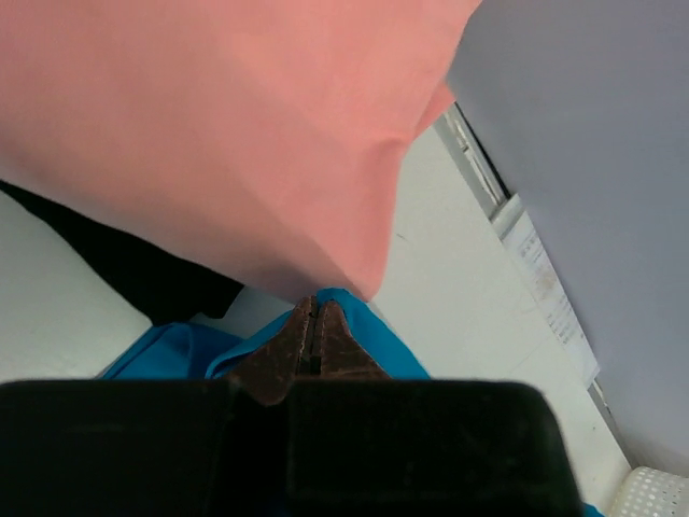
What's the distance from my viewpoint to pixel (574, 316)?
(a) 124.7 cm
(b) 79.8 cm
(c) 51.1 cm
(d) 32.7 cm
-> (c)
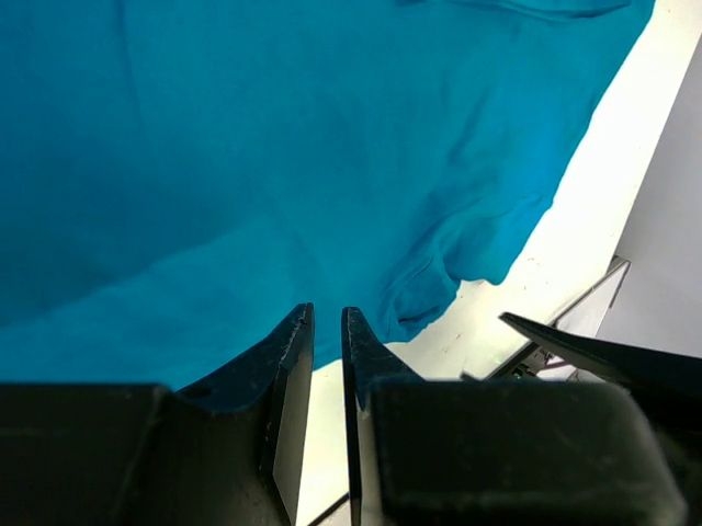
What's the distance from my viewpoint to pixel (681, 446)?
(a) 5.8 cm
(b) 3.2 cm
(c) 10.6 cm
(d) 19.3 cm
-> (d)
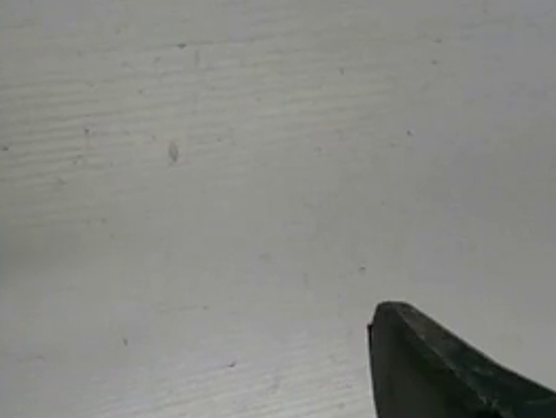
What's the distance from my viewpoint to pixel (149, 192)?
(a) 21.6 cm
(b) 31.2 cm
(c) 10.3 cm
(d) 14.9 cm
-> (b)
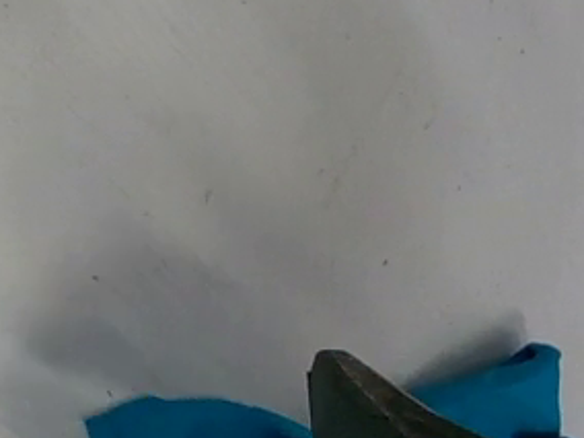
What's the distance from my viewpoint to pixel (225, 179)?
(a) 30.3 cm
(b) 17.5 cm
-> (a)
